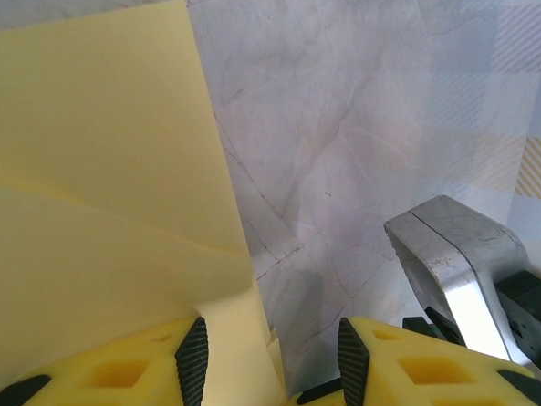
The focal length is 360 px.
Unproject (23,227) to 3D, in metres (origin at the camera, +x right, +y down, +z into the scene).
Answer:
(-0.042, 0.004, 0.060)

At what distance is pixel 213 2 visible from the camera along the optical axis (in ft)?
0.253

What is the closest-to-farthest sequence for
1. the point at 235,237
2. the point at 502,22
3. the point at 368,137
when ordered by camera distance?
the point at 235,237, the point at 368,137, the point at 502,22

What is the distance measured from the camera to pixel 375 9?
0.126 metres

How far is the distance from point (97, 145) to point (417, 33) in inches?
5.78

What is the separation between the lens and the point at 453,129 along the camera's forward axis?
0.226 meters

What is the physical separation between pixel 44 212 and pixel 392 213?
15.7 cm

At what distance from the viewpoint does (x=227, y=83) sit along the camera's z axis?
0.085m

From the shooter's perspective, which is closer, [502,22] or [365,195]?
[365,195]

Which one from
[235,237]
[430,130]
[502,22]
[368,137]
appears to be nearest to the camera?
[235,237]

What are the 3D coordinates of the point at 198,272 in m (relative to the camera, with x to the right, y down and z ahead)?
(-0.018, 0.018, 0.092)

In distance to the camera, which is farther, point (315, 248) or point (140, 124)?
point (315, 248)

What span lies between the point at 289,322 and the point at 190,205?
0.068 meters

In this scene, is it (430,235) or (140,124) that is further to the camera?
(430,235)

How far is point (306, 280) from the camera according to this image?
13.3 cm

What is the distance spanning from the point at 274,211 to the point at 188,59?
0.051 m

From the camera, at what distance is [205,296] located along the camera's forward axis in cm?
9.6

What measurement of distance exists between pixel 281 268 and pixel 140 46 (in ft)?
0.258

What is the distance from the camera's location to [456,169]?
0.251 m

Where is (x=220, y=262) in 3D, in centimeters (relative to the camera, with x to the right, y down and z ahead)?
(-1.4, 1.6, 9.7)

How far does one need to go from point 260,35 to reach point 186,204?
0.151ft

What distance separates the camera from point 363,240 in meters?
0.162

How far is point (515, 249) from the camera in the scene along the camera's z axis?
0.284 feet
